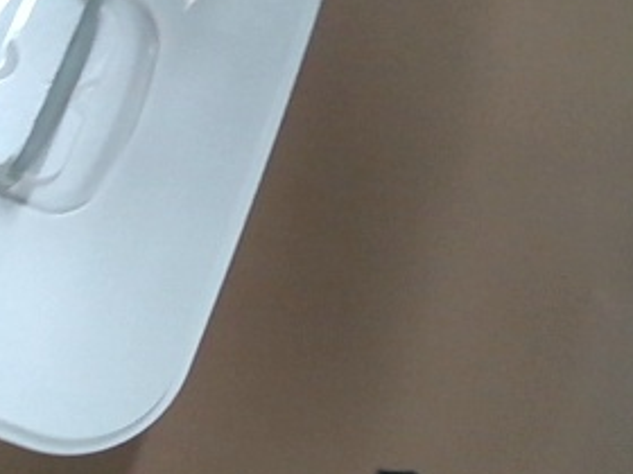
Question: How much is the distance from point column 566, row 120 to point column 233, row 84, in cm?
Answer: Just about 37 cm.

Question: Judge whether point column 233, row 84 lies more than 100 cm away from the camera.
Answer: No.

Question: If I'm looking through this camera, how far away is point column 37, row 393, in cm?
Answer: The depth is 39 cm.

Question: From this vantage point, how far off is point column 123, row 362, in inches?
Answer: Close to 16 in.

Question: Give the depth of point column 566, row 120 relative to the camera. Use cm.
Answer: 73 cm or so.

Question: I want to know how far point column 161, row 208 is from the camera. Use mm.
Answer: It's 428 mm away.

